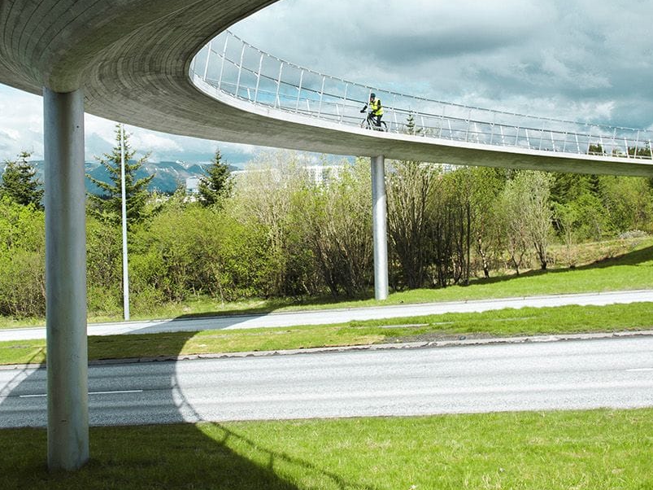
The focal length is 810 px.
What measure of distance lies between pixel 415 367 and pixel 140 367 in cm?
642

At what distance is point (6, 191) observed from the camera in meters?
52.9

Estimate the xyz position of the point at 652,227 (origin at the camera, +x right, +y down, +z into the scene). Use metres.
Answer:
(23.22, -1.54, 59.78)

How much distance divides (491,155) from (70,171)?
26.2 meters

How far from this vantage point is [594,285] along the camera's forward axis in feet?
104

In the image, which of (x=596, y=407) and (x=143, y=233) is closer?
(x=596, y=407)

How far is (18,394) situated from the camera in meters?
16.3

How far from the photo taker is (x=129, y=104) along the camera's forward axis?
19.0 m

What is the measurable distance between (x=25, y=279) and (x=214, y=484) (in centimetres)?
2855

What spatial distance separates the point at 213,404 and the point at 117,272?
2251 centimetres

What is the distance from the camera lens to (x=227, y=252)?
120ft

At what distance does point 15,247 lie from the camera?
36964 millimetres

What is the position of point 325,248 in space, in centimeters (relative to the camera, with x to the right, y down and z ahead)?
(-13, 4, 3884)

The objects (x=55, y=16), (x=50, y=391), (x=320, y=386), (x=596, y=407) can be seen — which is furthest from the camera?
(x=320, y=386)

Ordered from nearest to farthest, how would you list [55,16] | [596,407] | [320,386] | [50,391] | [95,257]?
[55,16], [50,391], [596,407], [320,386], [95,257]

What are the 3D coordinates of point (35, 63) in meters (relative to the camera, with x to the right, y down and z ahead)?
(-3.76, -2.34, 9.98)

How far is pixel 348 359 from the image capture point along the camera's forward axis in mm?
18444

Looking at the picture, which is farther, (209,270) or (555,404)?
(209,270)

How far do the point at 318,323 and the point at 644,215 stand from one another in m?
41.7

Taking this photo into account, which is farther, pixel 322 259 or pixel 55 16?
pixel 322 259

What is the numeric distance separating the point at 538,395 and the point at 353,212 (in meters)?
25.4

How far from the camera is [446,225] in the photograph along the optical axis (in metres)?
40.6

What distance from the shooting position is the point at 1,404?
15382 millimetres
